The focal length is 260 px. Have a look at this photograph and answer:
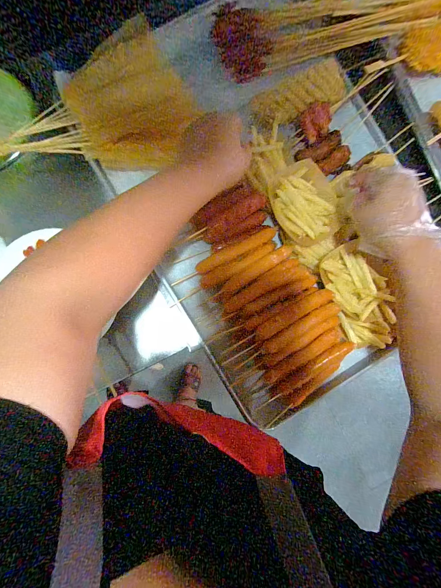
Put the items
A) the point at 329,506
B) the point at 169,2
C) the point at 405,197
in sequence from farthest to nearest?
1. the point at 169,2
2. the point at 405,197
3. the point at 329,506

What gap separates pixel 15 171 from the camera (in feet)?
1.47

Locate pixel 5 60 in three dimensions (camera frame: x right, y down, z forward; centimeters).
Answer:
(-25.3, -27.0, 33.3)

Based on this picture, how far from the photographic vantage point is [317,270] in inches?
15.14

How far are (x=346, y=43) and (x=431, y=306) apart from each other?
0.41 metres

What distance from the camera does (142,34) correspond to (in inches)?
15.69

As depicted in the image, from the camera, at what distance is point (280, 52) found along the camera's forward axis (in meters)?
0.44

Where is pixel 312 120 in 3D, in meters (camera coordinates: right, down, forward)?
(0.134, -0.247, 0.417)

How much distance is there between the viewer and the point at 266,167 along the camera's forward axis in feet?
1.33

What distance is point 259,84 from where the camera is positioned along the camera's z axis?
44.5cm

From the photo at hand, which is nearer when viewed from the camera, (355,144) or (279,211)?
(279,211)

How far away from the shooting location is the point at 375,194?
1.038ft

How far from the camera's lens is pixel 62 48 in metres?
0.35

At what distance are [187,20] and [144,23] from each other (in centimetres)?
6.2

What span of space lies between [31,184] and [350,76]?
0.54m

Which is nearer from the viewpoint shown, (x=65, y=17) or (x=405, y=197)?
(x=405, y=197)

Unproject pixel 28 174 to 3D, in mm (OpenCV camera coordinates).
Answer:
(-326, -196, 462)

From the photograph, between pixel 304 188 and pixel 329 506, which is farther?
pixel 304 188

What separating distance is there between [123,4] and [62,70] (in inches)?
4.57

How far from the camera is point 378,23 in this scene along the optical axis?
42.8 cm

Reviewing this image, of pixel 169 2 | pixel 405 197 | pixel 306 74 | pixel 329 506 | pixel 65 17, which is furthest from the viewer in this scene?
pixel 306 74

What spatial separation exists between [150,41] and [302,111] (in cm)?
23.6

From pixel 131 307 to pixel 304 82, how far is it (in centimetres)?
43.7
